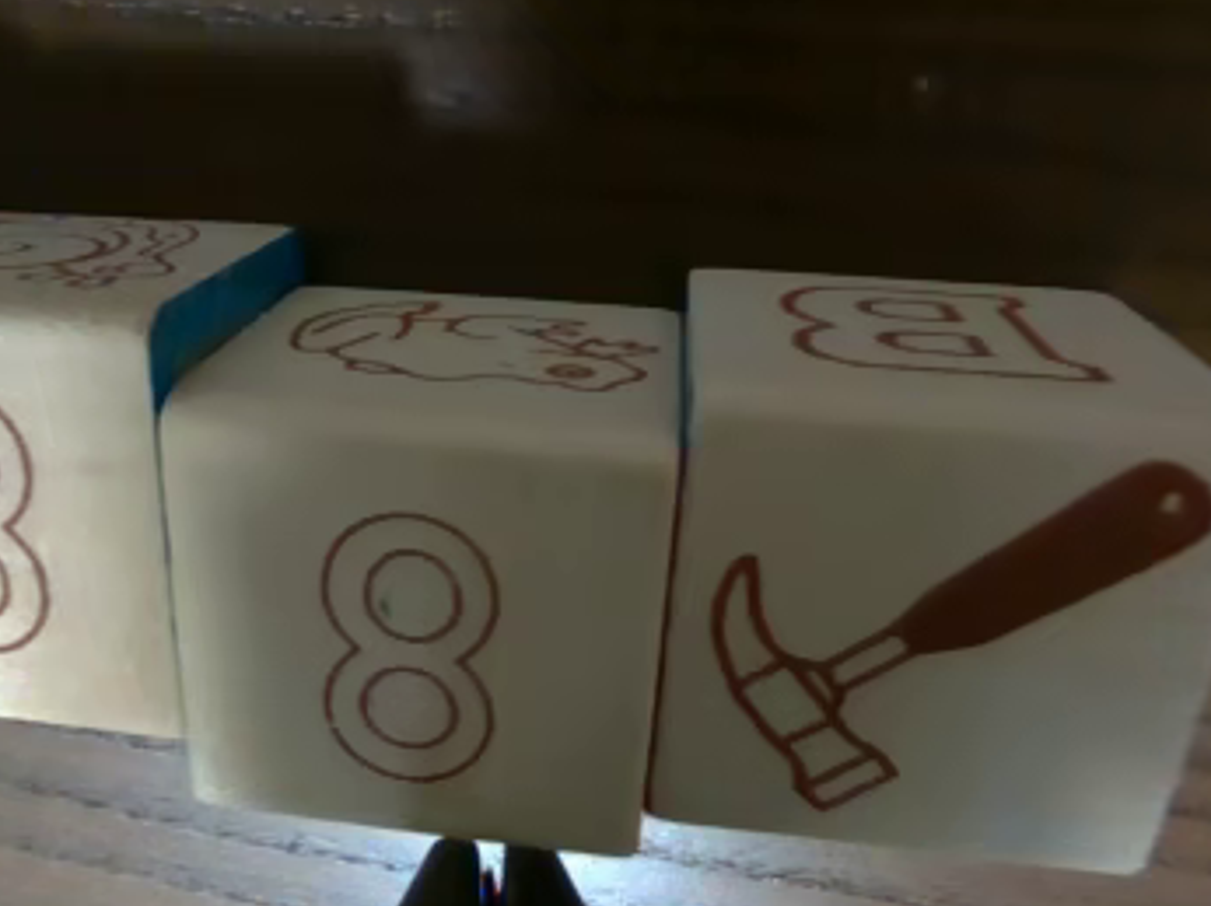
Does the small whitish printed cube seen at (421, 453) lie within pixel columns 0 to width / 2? Yes.
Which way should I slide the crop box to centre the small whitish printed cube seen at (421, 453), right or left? Left.
